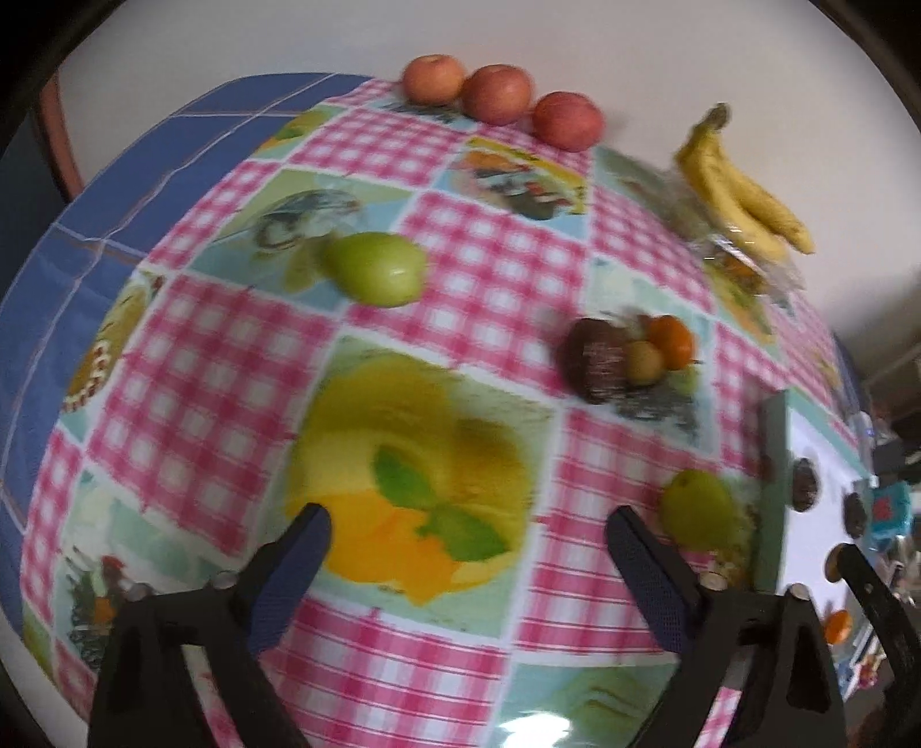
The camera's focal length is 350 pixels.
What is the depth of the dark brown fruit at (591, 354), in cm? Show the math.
True size ≈ 4.2 cm
Opposite edges: (588, 403), (594, 318)
Size in pixels = √((594 - 588)² + (403 - 318)²) = 85 px
Distance from the camera = focal length × true size / size in pixels = 350 × 4.2 / 85 = 17.3 cm
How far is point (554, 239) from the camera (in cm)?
21.3
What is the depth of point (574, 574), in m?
0.142
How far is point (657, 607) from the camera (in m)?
0.070
